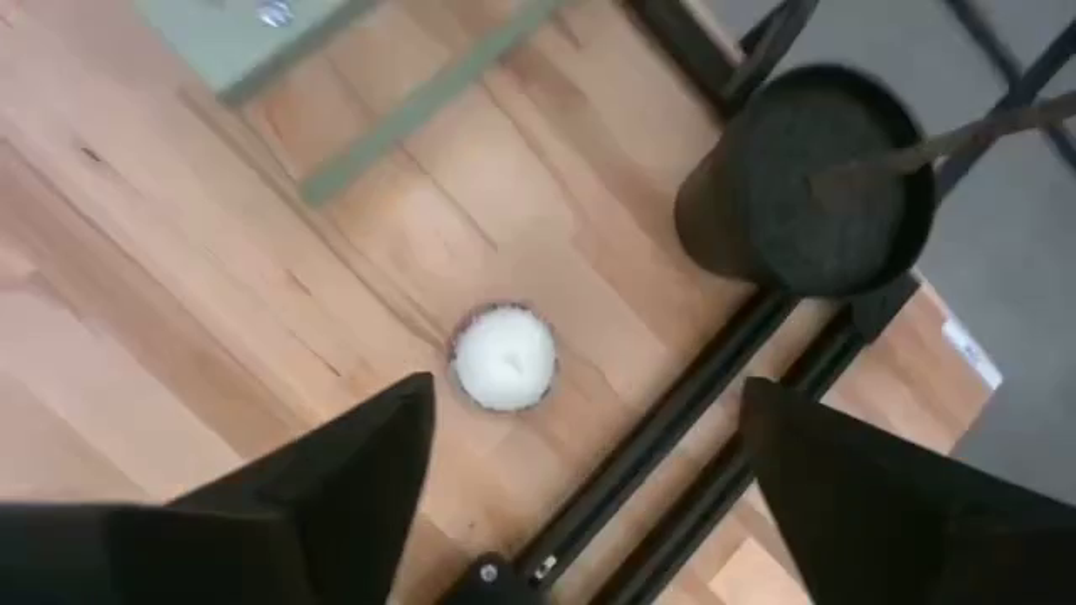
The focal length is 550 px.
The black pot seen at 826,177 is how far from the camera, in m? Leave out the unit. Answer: 0.250
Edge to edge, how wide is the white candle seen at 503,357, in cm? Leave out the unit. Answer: 5.9
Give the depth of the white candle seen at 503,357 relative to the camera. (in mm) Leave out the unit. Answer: 299
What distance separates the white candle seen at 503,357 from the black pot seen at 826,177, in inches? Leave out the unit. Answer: 7.1
